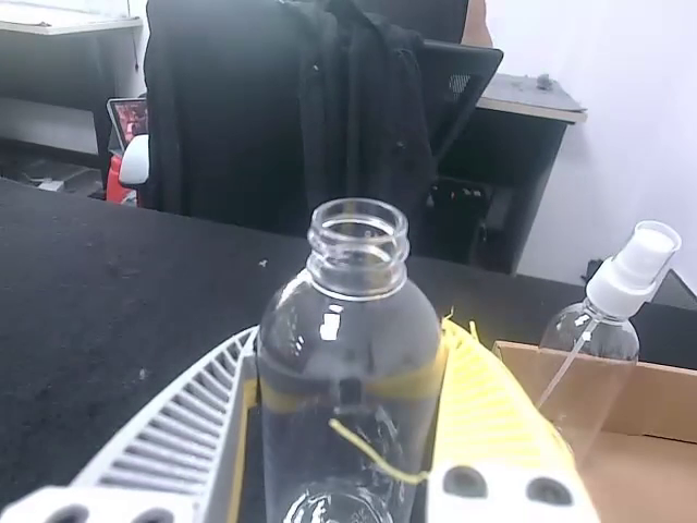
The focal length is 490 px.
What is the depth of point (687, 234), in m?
1.40
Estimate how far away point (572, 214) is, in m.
1.77
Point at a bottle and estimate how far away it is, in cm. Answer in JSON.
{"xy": [352, 354], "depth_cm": 10.2}
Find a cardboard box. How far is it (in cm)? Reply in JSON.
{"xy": [637, 471], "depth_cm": 28.2}
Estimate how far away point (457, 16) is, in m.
0.78
